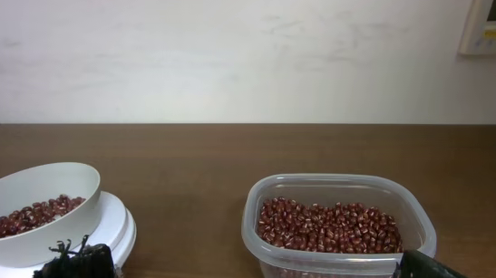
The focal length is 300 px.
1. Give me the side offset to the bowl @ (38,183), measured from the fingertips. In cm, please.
Laterally, the bowl @ (38,183) lies away from the gripper tips by 24.6 centimetres left.
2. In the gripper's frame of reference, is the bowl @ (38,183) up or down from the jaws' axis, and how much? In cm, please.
The TCP, moving up or down in gripper coordinates to center on the bowl @ (38,183), needs to go 9.3 centimetres down.
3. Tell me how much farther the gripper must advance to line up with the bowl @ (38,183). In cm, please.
In the pointing direction, the distance still to close between the jaws and the bowl @ (38,183) is 20.8 centimetres.
